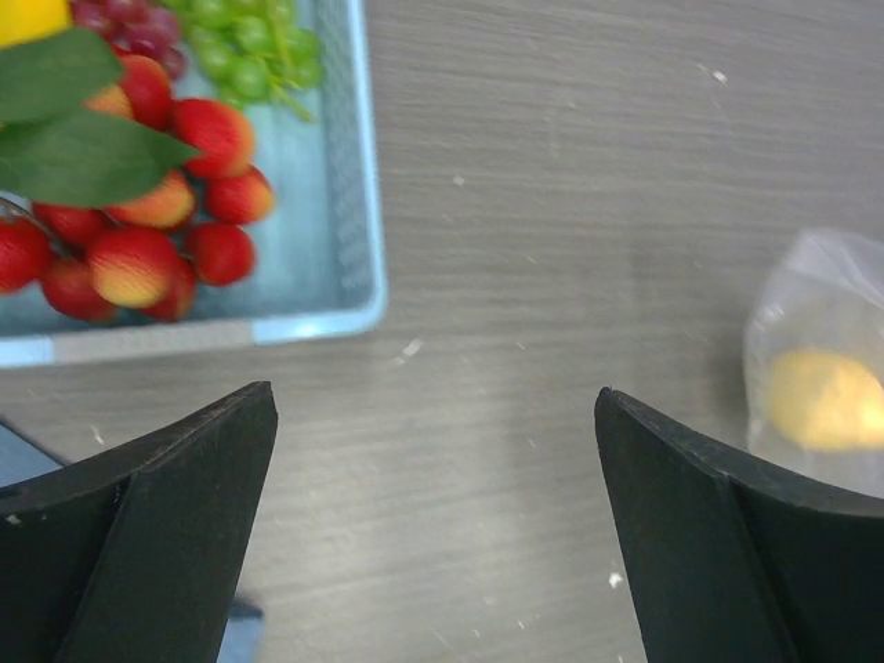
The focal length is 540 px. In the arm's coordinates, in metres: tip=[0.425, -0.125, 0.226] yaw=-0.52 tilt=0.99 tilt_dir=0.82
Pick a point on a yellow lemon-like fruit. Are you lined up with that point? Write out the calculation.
Yellow lemon-like fruit: pixel (823, 401)
Going straight down, the gripper lands at: (328, 379)
Error right in the picture: about 0.319 m
Error up in the picture: about -0.011 m
Picture right, in the arm's axes = (cos(yaw), sin(yaw)) = (cos(-0.52), sin(-0.52)) = (0.868, -0.497)
Picture up, in the arm's axes = (-sin(yaw), cos(yaw)) = (0.497, 0.868)
Move = error right * picture right + error up * picture up = 0.319 * (0.868, -0.497) + (-0.011) * (0.497, 0.868) = (0.271, -0.168) m
New position = tip + move = (0.425, -0.125) + (0.271, -0.168) = (0.696, -0.293) m
Length of the move = sqrt(0.271^2 + (-0.168)^2) = 0.319 m
Lined up (within 0.02 m)? 0.319 >= 0.02, so no
